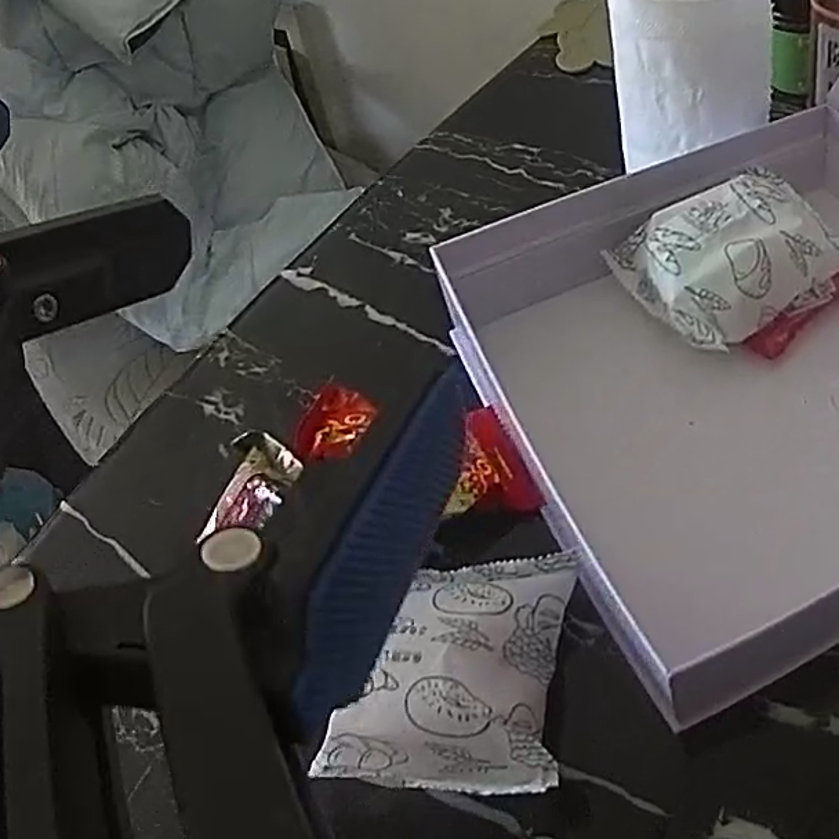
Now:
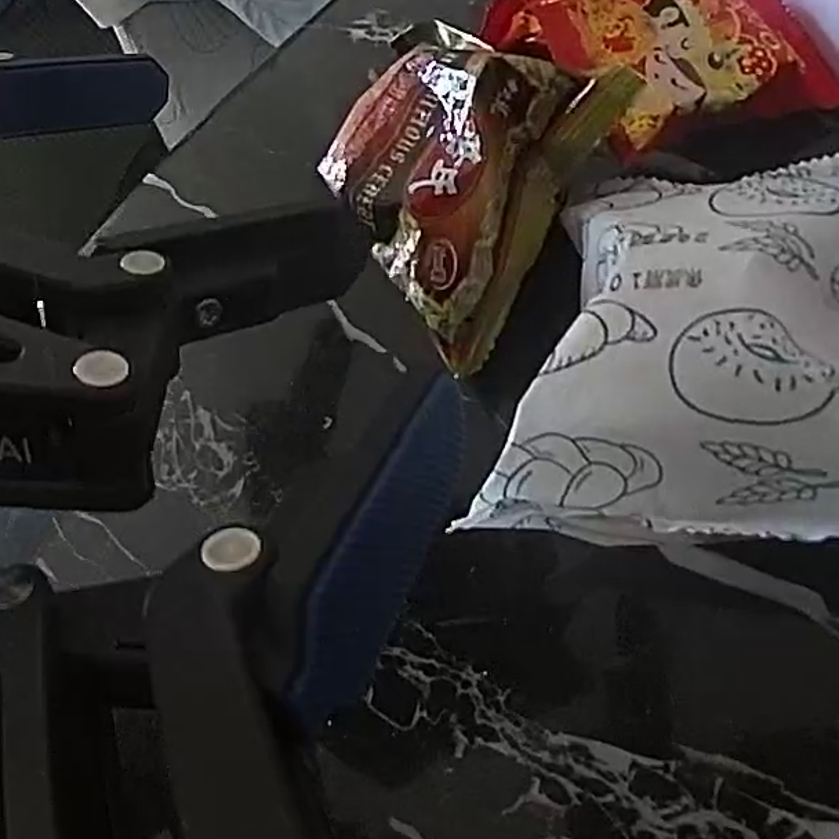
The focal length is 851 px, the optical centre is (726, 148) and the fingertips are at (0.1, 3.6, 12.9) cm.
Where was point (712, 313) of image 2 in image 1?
[425, 677]
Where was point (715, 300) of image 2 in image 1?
[427, 670]
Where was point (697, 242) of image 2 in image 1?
[419, 634]
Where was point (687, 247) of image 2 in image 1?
[414, 637]
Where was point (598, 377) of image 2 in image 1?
[369, 708]
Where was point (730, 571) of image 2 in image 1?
[464, 803]
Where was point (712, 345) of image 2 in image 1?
[426, 695]
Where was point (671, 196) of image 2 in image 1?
[415, 589]
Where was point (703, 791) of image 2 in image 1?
out of view
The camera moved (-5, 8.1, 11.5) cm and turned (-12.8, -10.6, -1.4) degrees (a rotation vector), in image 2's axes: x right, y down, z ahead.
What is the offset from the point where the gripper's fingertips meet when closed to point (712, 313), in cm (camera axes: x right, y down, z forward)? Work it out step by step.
Match in image 1: (425, 677)
Lens distortion: too large to triangulate
Depth ≈ 14.2 cm
Right of the camera = (x - centre x) · depth / focal length = (712 - 726) · 14.2 / 851 = -0.2 cm
Down from the camera = (y - centre y) · depth / focal length = (313 - 148) · 14.2 / 851 = 2.8 cm
From the fingertips = (right, down, depth) - fingertips = (-0.2, 2.8, 14.2) - (0.1, 3.6, 12.9) = (-0.3, -0.8, 1.3) cm
Between the fingers? maybe
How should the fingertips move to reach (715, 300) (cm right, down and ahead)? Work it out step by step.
Match in image 1: (427, 670)
Lens distortion: too large to triangulate
Depth ≈ 14.3 cm
Right of the camera = (x - centre x) · depth / focal length = (715 - 726) · 14.3 / 851 = -0.2 cm
Down from the camera = (y - centre y) · depth / focal length = (300 - 148) · 14.3 / 851 = 2.6 cm
From the fingertips = (right, down, depth) - fingertips = (-0.2, 2.6, 14.3) - (0.1, 3.6, 12.9) = (-0.3, -1.0, 1.4) cm
Between the fingers? no
